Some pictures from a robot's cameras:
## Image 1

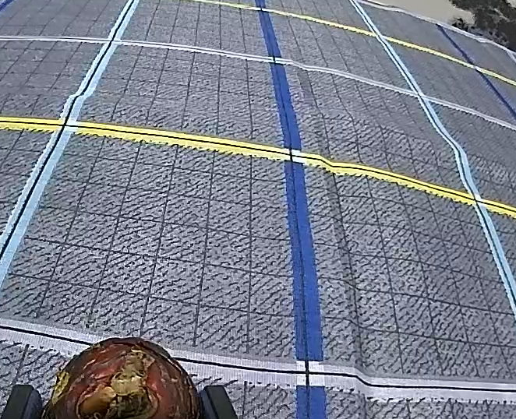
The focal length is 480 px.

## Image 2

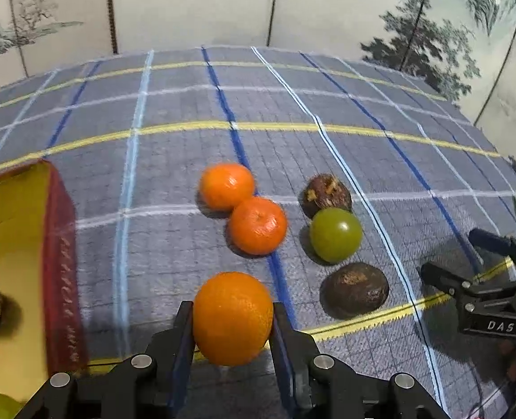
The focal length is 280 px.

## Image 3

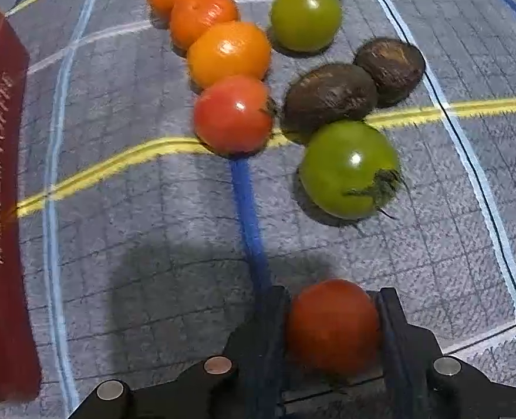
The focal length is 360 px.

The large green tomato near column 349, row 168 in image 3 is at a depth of 11.5 cm.
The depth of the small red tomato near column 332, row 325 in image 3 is 9.6 cm.
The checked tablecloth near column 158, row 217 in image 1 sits 17.2 cm from the camera.
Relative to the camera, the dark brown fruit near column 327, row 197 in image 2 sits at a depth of 20.3 cm.
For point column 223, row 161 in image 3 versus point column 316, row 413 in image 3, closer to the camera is point column 316, row 413 in image 3.
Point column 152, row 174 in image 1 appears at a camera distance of 18.9 cm.
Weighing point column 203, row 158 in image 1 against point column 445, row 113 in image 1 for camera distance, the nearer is point column 203, row 158 in image 1.
